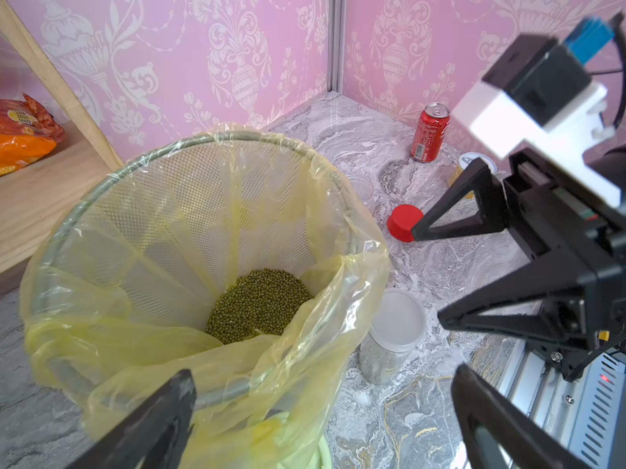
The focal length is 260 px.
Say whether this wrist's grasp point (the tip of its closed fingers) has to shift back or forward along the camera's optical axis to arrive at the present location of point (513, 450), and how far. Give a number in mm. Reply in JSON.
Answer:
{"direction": "back", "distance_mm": 31}

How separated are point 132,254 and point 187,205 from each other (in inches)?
2.89

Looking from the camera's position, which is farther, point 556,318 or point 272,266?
point 272,266

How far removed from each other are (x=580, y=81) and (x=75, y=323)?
1.016 ft

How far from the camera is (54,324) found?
17.1cm

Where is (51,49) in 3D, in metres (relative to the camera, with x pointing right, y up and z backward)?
(-0.390, 0.260, -0.407)

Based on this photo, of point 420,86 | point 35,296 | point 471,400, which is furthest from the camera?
point 420,86

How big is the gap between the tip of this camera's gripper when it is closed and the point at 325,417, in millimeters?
104

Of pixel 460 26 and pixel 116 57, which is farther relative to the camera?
pixel 460 26

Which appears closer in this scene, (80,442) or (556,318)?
(556,318)

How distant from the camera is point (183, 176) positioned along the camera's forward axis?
0.936 ft

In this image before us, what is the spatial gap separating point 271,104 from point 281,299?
0.555 metres

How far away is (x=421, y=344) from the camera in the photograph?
40.6 cm

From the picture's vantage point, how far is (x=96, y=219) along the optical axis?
0.230 m

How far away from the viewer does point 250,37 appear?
1.996ft

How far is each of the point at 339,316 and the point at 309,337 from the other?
20mm

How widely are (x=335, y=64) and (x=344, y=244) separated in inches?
32.09

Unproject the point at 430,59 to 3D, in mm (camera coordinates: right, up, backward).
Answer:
(297, 412, -643)

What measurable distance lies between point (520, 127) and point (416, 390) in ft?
1.178

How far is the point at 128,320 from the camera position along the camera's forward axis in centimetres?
23.4

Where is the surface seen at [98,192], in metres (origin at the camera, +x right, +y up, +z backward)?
(-0.184, 0.034, -0.234)

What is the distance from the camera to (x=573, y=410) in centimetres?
34.7

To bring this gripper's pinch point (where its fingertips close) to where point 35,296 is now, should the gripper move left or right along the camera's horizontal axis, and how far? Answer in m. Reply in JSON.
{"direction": "left", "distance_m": 0.184}

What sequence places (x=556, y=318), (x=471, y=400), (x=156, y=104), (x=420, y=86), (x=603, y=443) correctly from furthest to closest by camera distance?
(x=420, y=86) > (x=156, y=104) > (x=603, y=443) > (x=556, y=318) > (x=471, y=400)

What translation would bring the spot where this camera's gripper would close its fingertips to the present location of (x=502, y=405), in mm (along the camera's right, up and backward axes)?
(49, 4, 24)

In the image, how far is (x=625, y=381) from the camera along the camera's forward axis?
360mm

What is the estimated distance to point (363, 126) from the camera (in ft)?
2.405
